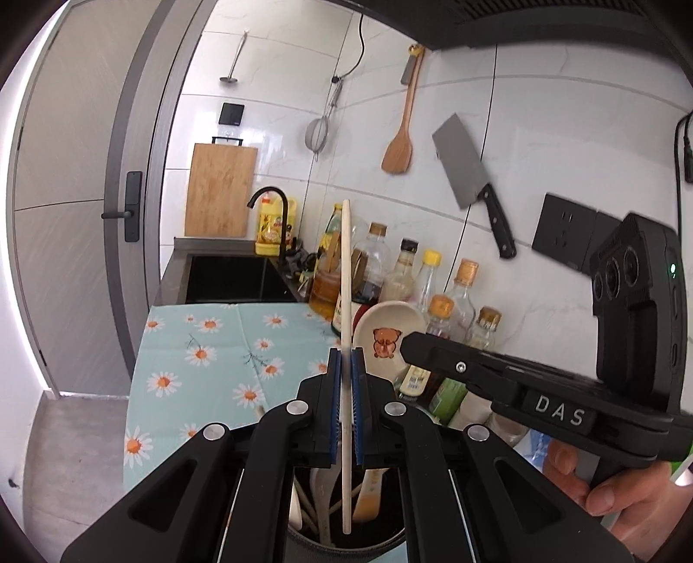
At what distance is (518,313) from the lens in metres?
0.347

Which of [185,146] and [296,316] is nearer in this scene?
[296,316]

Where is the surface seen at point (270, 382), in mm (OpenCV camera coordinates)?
(-130, 154, 416)

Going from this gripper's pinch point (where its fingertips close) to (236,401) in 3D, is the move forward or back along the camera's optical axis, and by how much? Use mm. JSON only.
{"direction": "forward", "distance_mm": 225}

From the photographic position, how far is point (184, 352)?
1.365ft

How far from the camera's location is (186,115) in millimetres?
701

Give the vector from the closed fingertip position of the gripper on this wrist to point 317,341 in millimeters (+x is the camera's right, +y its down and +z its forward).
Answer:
(-66, 76, 432)

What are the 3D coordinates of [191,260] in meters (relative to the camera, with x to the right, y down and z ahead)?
(-0.554, -0.103, 0.828)

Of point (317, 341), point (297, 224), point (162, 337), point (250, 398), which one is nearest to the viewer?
point (250, 398)

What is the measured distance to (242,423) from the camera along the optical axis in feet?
1.054

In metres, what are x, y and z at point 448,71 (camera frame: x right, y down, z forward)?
(0.220, -0.476, 0.406)

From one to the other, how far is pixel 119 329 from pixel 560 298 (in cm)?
150.3

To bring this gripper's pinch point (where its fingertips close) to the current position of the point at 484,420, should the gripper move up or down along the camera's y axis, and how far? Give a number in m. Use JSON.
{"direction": "down", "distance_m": 0.155}

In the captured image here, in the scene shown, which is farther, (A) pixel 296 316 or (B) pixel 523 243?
(A) pixel 296 316

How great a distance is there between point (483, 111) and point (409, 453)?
20.74 inches

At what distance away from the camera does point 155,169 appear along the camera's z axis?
74.1 centimetres

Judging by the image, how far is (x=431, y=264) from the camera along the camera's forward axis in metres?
0.435

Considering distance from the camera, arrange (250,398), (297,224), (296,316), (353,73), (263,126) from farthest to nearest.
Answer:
(297,224) > (263,126) > (353,73) > (296,316) > (250,398)

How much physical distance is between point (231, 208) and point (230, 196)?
1.80 inches

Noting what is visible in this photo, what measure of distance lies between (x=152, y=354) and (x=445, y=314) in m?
0.500

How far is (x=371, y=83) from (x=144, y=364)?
932 millimetres

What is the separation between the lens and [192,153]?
78.3 centimetres

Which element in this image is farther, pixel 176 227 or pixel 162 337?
pixel 176 227

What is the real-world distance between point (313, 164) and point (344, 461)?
3.592 feet

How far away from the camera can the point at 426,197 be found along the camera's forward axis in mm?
509

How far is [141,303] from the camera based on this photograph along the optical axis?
92.1 centimetres

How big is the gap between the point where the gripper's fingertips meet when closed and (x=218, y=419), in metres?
0.298
